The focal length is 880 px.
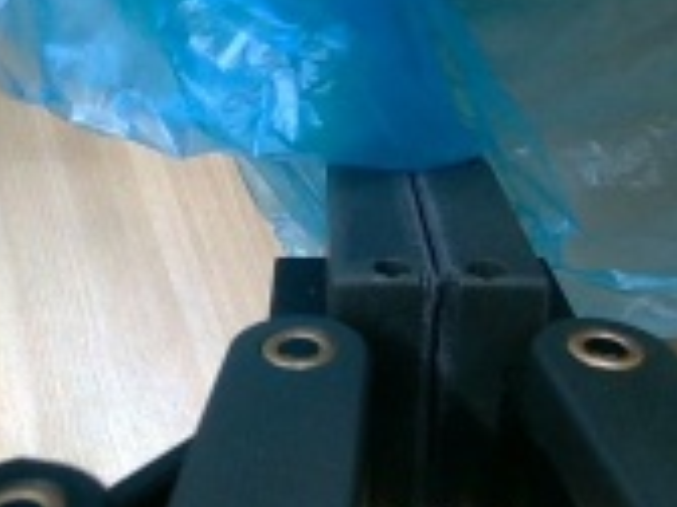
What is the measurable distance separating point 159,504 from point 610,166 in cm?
8.9

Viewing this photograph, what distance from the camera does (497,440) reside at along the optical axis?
0.084 m

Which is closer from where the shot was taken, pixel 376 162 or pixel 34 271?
pixel 376 162

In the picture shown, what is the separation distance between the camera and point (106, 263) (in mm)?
307

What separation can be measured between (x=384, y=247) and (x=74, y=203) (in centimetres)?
25.9

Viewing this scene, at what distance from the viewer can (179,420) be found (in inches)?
10.75

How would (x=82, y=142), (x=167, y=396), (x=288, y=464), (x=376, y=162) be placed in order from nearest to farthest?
1. (x=288, y=464)
2. (x=376, y=162)
3. (x=167, y=396)
4. (x=82, y=142)

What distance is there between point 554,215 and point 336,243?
0.058 metres

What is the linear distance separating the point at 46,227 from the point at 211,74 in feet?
0.781

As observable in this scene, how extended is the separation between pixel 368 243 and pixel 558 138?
1.71 inches

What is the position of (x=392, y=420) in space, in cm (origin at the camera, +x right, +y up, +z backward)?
(0.5, -1.5, -8.4)

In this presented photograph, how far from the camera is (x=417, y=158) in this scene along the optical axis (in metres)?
0.105

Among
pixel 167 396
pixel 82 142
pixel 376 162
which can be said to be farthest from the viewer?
pixel 82 142

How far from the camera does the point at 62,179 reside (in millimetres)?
329

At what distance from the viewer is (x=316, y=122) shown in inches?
3.93

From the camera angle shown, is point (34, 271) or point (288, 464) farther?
point (34, 271)

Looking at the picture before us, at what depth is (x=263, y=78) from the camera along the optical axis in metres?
0.097

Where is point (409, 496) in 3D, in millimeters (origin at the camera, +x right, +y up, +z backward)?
(7, -23, -86)

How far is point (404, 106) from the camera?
97 mm

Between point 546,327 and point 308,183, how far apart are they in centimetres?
5.1

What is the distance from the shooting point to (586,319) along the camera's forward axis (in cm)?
7.9

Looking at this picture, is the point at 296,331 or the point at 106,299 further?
the point at 106,299

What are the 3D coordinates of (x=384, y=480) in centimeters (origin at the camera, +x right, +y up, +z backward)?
(0.4, -2.1, -8.6)
